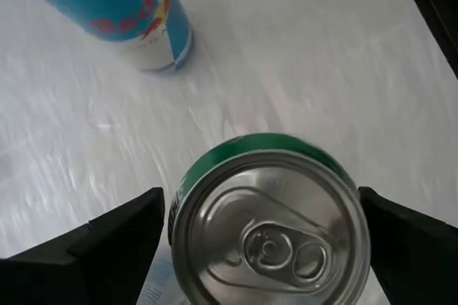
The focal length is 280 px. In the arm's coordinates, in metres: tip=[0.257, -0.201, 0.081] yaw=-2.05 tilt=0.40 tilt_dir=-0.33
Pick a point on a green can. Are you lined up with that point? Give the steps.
Green can: pixel (270, 224)
Going straight down, the gripper lands at: (261, 202)
Error right in the picture ≈ 0.002 m
Error up in the picture ≈ -0.001 m
Picture right, in the arm's axes = (cos(yaw), sin(yaw)) = (cos(-2.05), sin(-2.05)) = (-0.461, -0.887)
Picture up, in the arm's axes = (-sin(yaw), cos(yaw)) = (0.887, -0.461)
Move = error right × picture right + error up × picture up = 0.002 × (-0.461, -0.887) + (-0.001) × (0.887, -0.461) = (-0.002, -0.001) m
Goal = tip + move = (0.257, -0.201) + (-0.002, -0.001) = (0.255, -0.202) m
Distance to move = √((-0.002)² + (-0.001)²) = 0.002 m
Lined up (within 0.02 m)? 0.002 < 0.02, so yes
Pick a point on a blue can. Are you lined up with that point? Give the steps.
Blue can: pixel (132, 30)
Going straight down, the gripper lands at: (261, 202)
Error right in the picture ≈ -0.060 m
Error up in the picture ≈ 0.081 m
Picture right, in the arm's axes = (cos(yaw), sin(yaw)) = (cos(-2.05), sin(-2.05)) = (-0.461, -0.887)
Picture up, in the arm's axes = (-sin(yaw), cos(yaw)) = (0.887, -0.461)
Move = error right × picture right + error up × picture up = -0.060 × (-0.461, -0.887) + 0.081 × (0.887, -0.461) = (0.100, 0.016) m
Goal = tip + move = (0.257, -0.201) + (0.100, 0.016) = (0.357, -0.185) m
Distance to move = √(0.100² + 0.016²) = 0.101 m
Lined up (within 0.02 m)? 0.101 ≥ 0.02, so no
